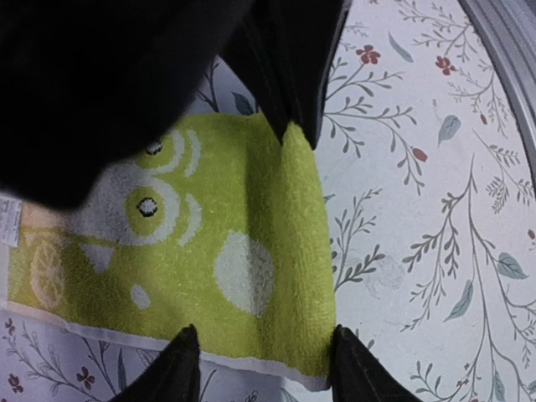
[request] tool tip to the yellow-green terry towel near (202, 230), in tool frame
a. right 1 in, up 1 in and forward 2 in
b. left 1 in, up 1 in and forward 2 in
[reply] b
